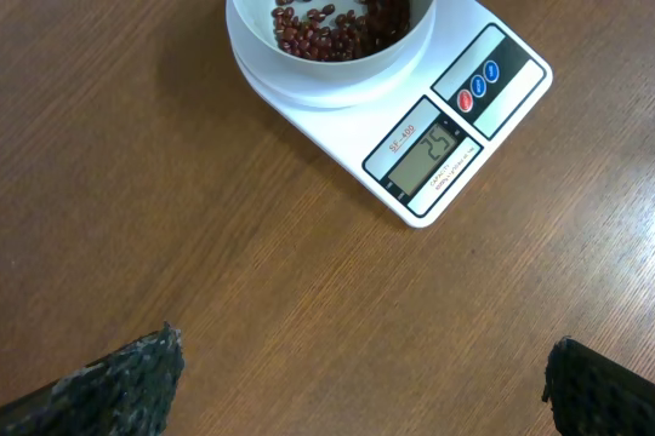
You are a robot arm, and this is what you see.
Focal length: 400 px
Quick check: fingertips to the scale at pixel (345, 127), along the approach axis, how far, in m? 0.200
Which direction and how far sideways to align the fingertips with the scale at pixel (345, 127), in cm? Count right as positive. -1.7
